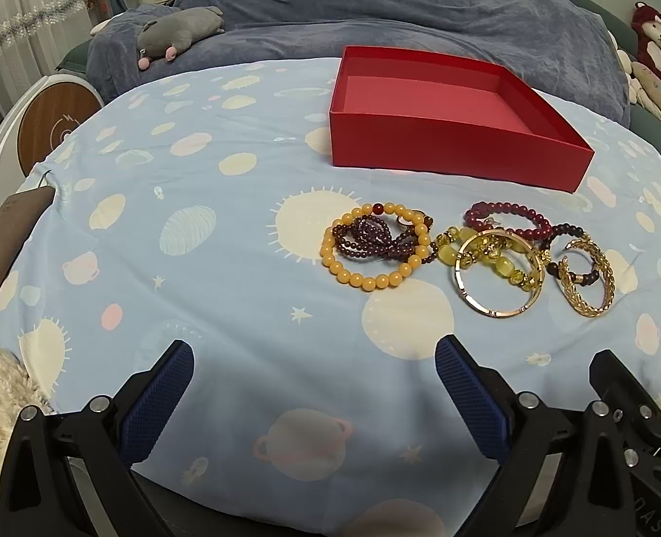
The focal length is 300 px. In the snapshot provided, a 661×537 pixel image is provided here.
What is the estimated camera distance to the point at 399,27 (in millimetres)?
780

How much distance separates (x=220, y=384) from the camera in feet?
0.43

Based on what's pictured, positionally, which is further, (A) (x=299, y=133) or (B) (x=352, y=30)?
(B) (x=352, y=30)

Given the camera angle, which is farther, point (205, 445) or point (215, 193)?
point (215, 193)

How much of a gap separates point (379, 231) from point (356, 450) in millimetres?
125

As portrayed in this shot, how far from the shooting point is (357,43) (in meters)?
0.72

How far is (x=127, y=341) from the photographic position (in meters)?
0.14

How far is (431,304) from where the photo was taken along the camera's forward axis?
157mm

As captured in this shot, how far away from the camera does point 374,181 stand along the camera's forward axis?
219 mm

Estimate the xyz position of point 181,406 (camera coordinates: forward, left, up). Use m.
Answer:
(0.123, 0.073, -0.070)

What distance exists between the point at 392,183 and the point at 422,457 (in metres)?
0.18

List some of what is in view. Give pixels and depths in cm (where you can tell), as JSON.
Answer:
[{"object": "empty red box", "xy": [447, 151], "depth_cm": 20.5}, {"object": "dark red bead bracelet", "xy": [505, 212]}, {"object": "grey plush toy", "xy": [181, 33], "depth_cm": 74.7}, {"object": "thin gold bangle", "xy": [495, 311]}, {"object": "yellow bead bracelet", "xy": [336, 267]}, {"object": "wide gold cuff", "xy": [594, 287]}]

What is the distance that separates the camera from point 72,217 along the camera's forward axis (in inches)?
8.36

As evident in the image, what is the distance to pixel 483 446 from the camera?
6.8 centimetres

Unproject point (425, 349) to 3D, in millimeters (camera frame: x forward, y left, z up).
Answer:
(142, -48, -41)

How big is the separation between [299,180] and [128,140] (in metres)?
0.27

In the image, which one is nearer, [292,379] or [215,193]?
[292,379]

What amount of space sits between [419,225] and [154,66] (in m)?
1.18
